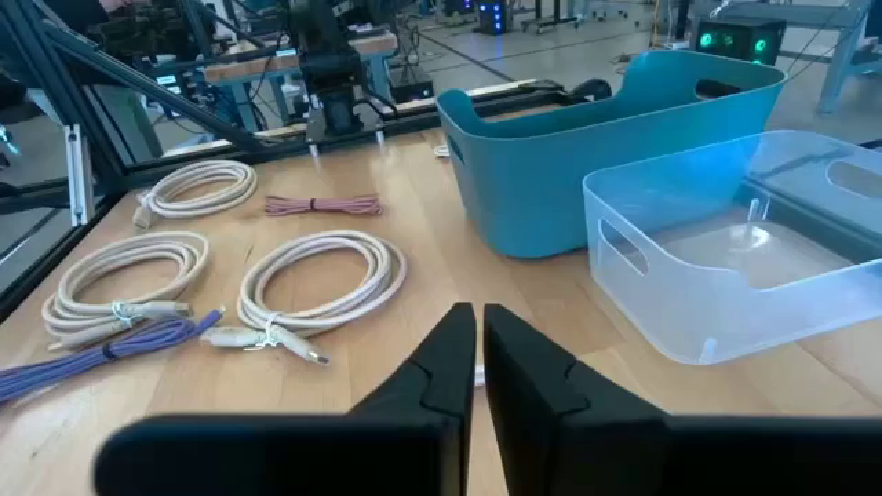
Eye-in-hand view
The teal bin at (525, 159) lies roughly 250 mm from the fingertips.
